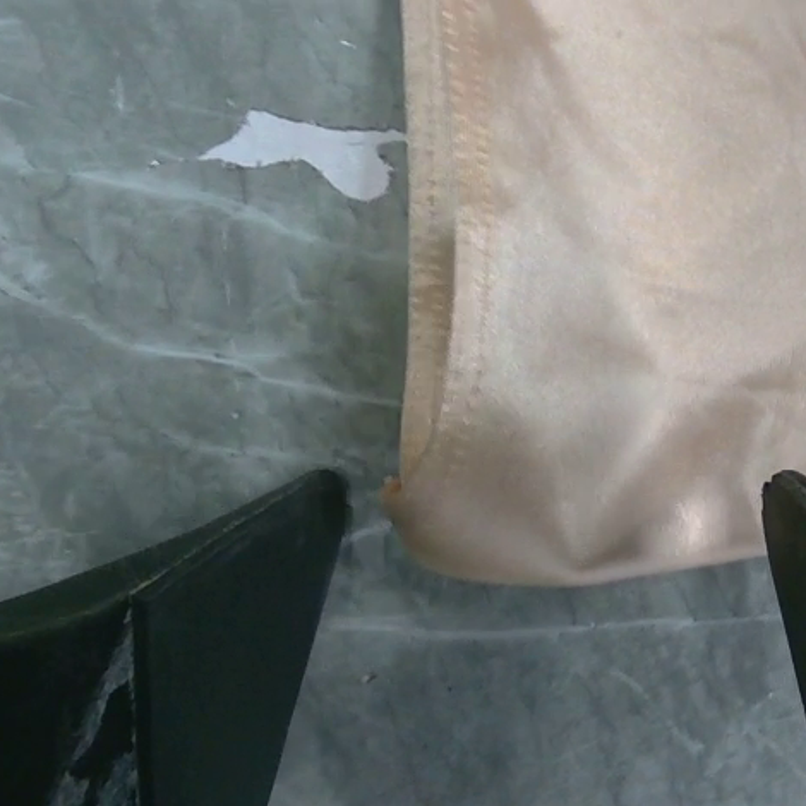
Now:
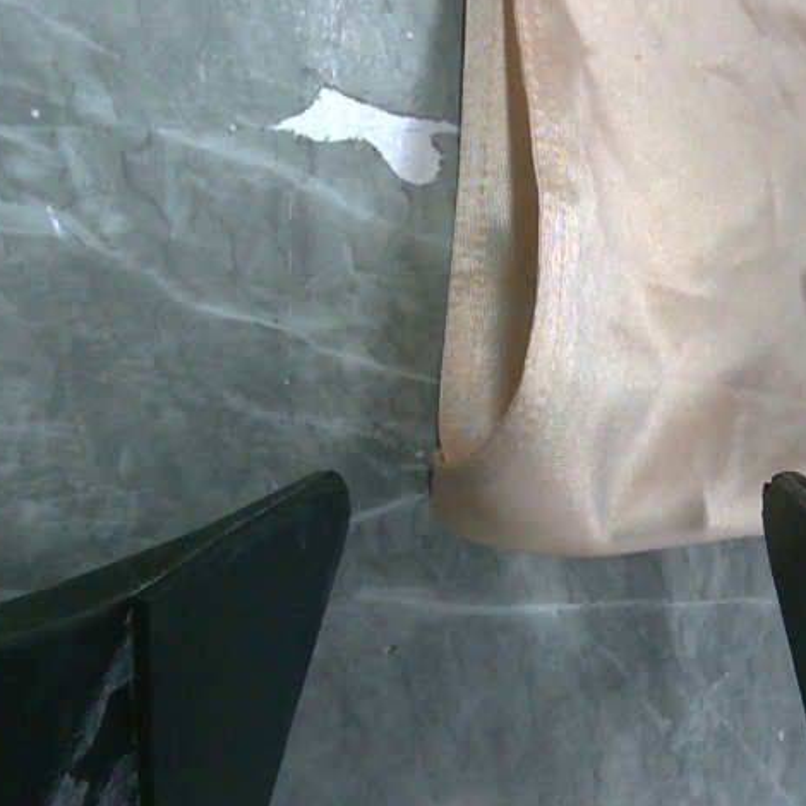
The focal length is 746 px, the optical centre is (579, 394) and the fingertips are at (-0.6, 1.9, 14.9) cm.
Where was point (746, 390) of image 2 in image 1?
[772, 391]
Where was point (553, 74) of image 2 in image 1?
[484, 71]
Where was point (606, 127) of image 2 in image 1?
[579, 117]
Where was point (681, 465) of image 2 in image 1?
[684, 480]
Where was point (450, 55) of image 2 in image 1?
[392, 59]
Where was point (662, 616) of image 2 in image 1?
[687, 635]
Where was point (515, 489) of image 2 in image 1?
[462, 522]
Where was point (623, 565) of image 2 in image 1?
[635, 584]
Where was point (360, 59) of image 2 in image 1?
[291, 75]
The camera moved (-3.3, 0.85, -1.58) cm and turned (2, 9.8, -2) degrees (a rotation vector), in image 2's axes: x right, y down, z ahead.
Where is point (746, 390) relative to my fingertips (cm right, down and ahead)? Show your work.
Same point in image 1: (772, 391)
Lens distortion: small
Without the rotation = (772, 391) rotated by (-2, -9.8, 2) degrees = (640, 421)
Shift in x = 640 - 746 = -106 px
Pixels from centre = 640 - 579 = 61 px
Depth = (focal length * move right - pixels from centre * move ahead) / shift = (746 * (-3.3) - 61 * (-1.58)) / (-106) = (-2461.8 - (-96.38)) / (-106) = -2365.42 / (-106) = 22.3 cm
Right of the camera = (x - centre x) * depth / focal length = (746 - 579) * 22.3 / 746 = 5.0 cm
Down from the camera = (y - centre y) * depth / focal length = (390 - 394) * 22.3 / 746 = -0.1 cm
Offset = (right, down, depth) - fingertips = (5.0, -0.1, 22.3) - (-0.6, 1.9, 14.9) = (5.6, -2.0, 7.4) cm
Is that point where the fingertips would close? no
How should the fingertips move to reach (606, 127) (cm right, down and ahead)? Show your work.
Same point in image 1: (579, 117)
Lens distortion: small
Without the rotation = (579, 117) rotated by (-2, -9.8, 2) degrees = (460, 141)
Shift in x = 460 - 606 = -146 px
Pixels from centre = 460 - 579 = -119 px
Depth = (focal length * move right - pixels from centre * move ahead) / shift = (746 * (-3.3) - (-119) * (-1.58)) / (-146) = (-2461.8 - 188.02) / (-146) = -2649.82 / (-146) = 18.1 cm
Right of the camera = (x - centre x) * depth / focal length = (606 - 579) * 18.1 / 746 = 0.7 cm
Down from the camera = (y - centre y) * depth / focal length = (127 - 394) * 18.1 / 746 = -6.5 cm
Offset = (right, down, depth) - fingertips = (0.7, -6.5, 18.1) - (-0.6, 1.9, 14.9) = (1.3, -8.4, 3.2) cm
Is that point where the fingertips would close? no
